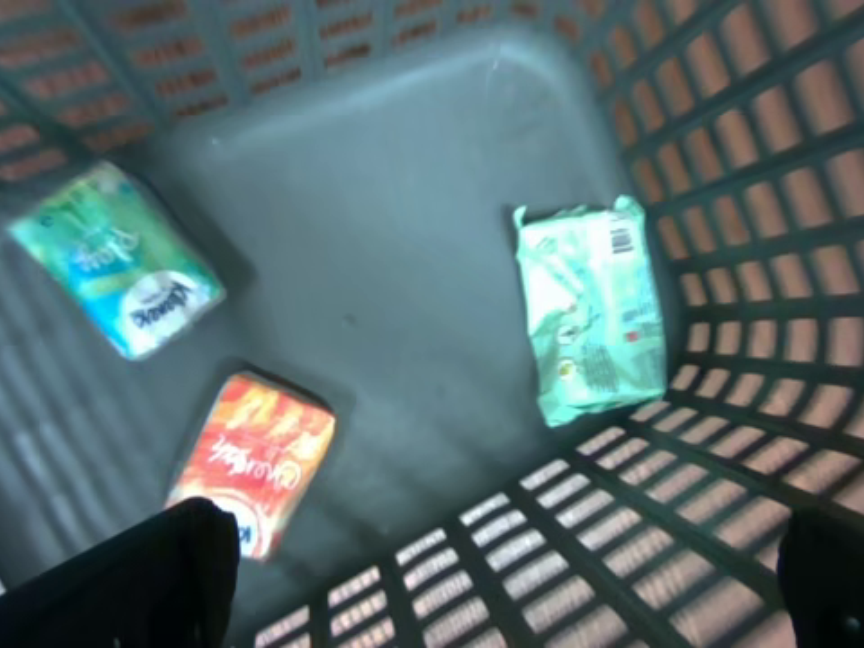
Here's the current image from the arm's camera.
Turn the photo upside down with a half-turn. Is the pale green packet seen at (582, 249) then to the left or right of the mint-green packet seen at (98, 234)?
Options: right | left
left
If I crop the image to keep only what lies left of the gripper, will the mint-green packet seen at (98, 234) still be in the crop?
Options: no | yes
yes
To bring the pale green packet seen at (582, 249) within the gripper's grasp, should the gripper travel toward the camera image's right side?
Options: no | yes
yes
